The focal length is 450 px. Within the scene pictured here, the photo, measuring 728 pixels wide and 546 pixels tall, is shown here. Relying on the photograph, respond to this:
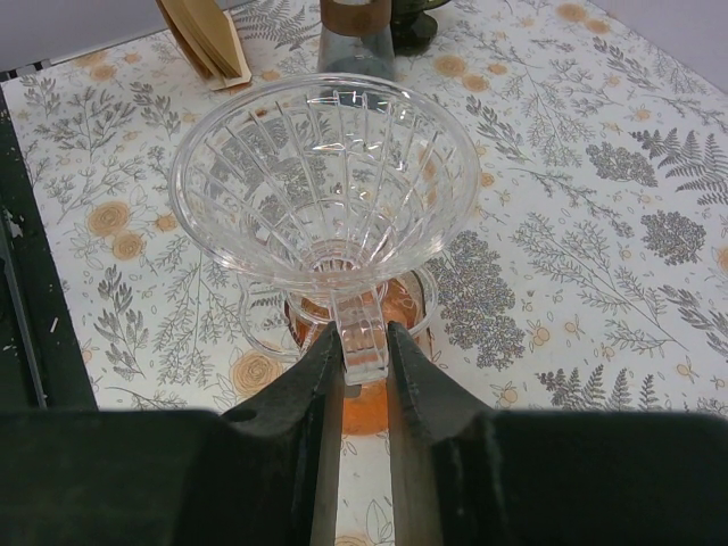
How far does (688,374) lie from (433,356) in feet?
0.650

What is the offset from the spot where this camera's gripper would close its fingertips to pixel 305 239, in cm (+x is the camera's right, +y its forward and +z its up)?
(-2.7, 5.3, 3.7)

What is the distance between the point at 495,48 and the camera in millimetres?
538

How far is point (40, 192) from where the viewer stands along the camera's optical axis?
429 millimetres

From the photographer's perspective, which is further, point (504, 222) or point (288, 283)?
point (504, 222)

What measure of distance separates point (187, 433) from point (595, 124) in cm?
54.2

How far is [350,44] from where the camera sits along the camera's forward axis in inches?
17.13

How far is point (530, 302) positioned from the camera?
1.221 feet

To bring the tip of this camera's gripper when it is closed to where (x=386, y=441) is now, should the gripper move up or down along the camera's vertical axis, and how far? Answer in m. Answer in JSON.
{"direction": "down", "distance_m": 0.098}

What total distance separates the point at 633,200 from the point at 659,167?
2.27 inches

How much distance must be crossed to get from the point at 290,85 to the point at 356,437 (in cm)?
23.9

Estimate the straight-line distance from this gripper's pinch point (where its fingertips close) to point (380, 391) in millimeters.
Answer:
176

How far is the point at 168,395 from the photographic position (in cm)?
33.4

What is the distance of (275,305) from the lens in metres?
0.370

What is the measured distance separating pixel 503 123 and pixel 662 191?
0.170 m

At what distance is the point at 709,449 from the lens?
31 mm

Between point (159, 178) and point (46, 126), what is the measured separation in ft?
0.513

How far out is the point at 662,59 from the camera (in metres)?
0.528

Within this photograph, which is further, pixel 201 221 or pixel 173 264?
pixel 173 264

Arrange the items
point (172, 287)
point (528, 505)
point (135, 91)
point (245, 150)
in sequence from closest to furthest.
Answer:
point (528, 505), point (245, 150), point (172, 287), point (135, 91)

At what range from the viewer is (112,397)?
0.333 metres

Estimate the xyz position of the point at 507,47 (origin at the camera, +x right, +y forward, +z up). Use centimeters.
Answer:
(17.0, 53.9, 28.1)

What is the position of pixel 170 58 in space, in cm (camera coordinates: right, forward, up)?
(-23.8, 52.9, 26.3)

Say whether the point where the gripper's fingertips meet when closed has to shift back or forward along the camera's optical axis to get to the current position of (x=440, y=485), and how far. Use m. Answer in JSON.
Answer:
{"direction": "back", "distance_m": 0.100}

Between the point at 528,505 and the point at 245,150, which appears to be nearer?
the point at 528,505

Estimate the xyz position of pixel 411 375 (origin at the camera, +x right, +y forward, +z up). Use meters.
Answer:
(0.009, 0.096, -0.021)

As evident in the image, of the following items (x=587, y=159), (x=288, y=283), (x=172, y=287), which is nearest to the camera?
(x=288, y=283)
